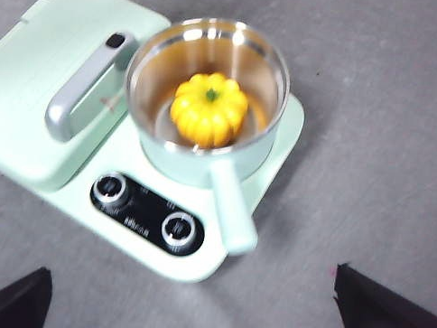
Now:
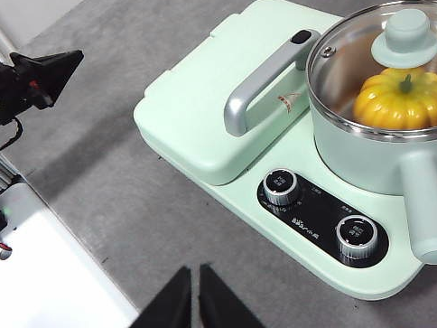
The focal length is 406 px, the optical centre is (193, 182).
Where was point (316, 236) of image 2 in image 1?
[146, 233]
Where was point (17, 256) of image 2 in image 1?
out of view
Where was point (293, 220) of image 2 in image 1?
[125, 220]
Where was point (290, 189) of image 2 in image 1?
[120, 193]
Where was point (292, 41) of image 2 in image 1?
[107, 44]
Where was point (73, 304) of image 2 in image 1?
out of view
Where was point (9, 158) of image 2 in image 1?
out of view
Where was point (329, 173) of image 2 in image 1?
[155, 171]
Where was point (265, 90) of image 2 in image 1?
[87, 94]
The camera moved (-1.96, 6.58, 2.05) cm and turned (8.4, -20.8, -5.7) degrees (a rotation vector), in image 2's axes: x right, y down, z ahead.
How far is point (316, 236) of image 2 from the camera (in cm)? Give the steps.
In image 1: (146, 233)
Lens distortion: small
Without the rotation = (146, 233) rotated by (-8.4, 20.8, 5.7) degrees = (288, 300)
Shift in y = 300 − 236 = 64 px
Pixels from centre = 300 − 182 = 118 px
Depth = (focal length × move down − pixels from centre × move ahead) / shift = (406 × 6.58 − 118 × 2.05) / 64 = (2671.48 − 241.9) / 64 = 2429.58 / 64 = 38.0 cm
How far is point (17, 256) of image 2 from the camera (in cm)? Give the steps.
In image 1: out of view, so can't triangulate
Depth by eye ≈ 54.1 cm
